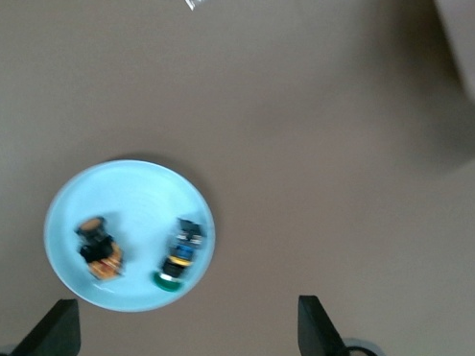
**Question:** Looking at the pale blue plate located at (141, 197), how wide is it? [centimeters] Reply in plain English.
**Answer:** The width of the pale blue plate located at (141, 197) is 18.7 centimeters.

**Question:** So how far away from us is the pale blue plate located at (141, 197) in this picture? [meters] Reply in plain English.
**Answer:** From where the picture was taken, the pale blue plate located at (141, 197) is about 0.423 meters away.

